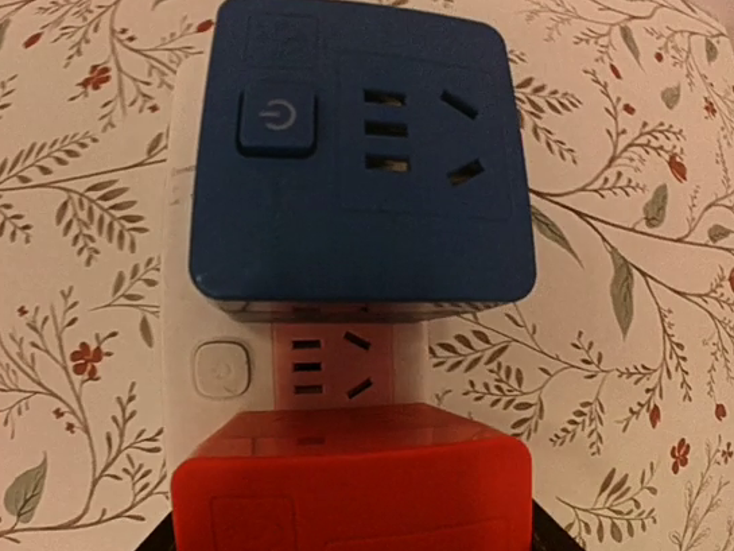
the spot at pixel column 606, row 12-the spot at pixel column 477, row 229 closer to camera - The spot at pixel column 477, row 229
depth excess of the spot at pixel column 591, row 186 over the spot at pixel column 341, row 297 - 120 millimeters
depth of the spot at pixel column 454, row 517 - 68 millimeters
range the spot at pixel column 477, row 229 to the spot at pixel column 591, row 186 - 145 millimeters
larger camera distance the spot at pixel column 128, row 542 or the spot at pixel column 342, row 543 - The spot at pixel column 128, row 542
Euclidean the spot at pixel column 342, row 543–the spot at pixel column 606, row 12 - 294 millimeters
